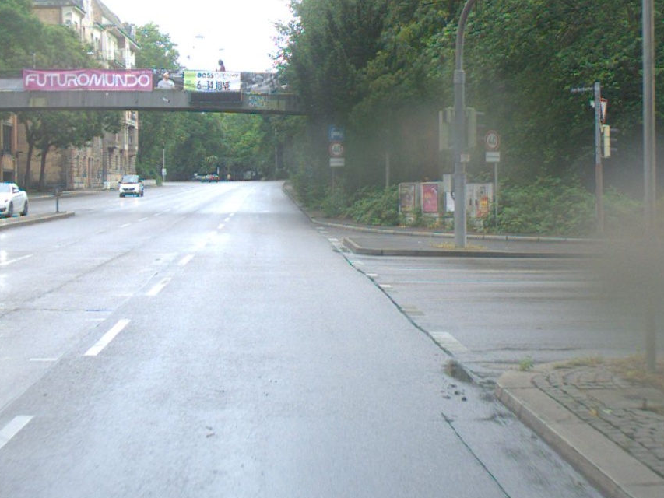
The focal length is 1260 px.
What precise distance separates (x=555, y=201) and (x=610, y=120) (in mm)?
5459

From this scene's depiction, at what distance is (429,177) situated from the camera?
4732 centimetres

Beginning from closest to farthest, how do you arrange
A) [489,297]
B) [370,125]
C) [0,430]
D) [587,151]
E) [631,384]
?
1. [0,430]
2. [631,384]
3. [489,297]
4. [587,151]
5. [370,125]

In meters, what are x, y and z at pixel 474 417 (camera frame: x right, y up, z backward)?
(0.94, -1.05, -8.38)

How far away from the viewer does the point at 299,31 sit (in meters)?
56.1

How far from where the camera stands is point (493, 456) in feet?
23.8

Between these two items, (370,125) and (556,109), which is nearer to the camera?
(556,109)

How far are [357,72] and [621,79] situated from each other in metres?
9.87

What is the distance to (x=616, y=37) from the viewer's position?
47037 millimetres

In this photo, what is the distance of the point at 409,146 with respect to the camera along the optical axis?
46425 millimetres

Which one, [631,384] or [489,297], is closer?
[631,384]

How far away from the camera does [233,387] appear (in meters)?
9.49

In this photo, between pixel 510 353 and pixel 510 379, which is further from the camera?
pixel 510 353

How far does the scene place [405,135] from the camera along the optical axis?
47.5m

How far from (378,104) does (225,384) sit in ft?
122

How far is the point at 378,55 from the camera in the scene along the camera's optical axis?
47.6 m

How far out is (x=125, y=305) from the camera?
15.7 meters

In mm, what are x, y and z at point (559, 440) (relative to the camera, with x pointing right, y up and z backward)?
(1350, -1077, -7576)

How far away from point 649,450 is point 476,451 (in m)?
1.02

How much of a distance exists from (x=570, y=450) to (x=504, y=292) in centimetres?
1094

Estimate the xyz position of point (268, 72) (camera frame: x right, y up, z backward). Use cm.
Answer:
(-304, 808, -6001)

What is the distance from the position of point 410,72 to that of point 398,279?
31821 millimetres

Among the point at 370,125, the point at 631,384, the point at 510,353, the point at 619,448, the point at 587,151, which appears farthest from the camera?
the point at 370,125
